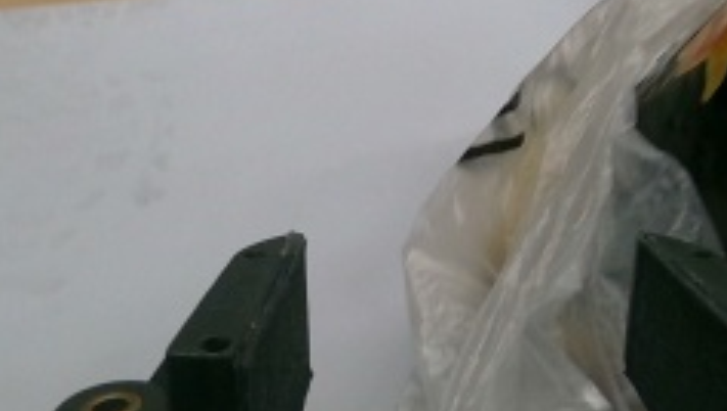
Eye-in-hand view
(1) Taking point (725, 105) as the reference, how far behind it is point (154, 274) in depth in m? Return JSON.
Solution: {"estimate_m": 0.130}
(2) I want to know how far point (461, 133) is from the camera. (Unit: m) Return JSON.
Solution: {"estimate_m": 0.325}
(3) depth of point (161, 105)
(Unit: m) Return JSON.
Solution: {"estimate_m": 0.327}
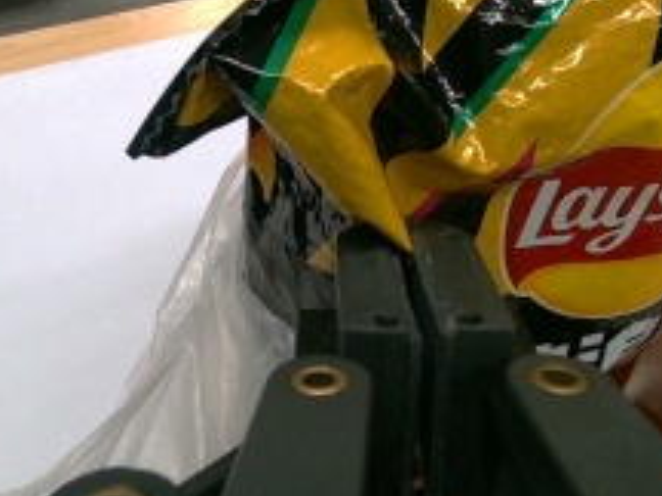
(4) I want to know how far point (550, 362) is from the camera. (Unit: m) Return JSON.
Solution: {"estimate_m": 0.074}
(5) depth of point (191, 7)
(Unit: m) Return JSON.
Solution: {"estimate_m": 0.498}
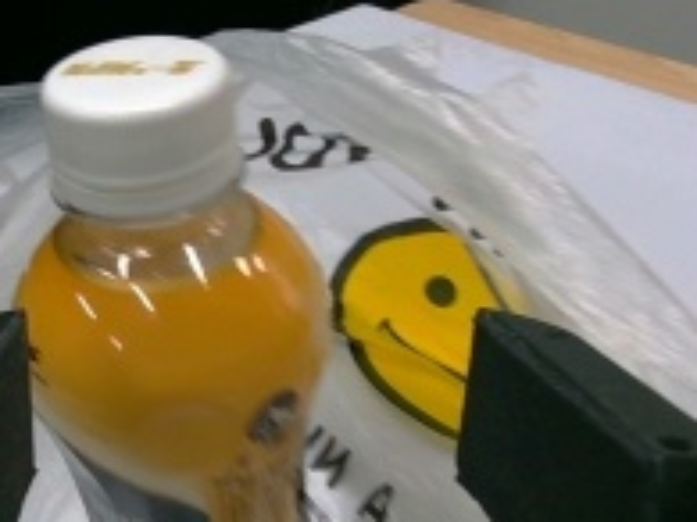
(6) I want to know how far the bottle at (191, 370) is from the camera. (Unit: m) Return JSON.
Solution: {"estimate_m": 0.123}
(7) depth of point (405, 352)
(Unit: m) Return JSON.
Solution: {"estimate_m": 0.300}
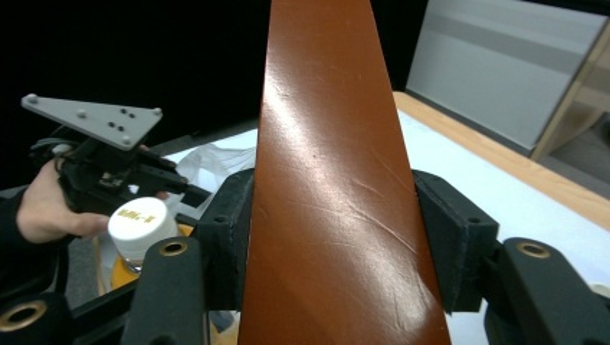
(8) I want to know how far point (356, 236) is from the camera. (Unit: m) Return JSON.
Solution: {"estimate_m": 0.082}
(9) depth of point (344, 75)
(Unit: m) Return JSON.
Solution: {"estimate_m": 0.131}
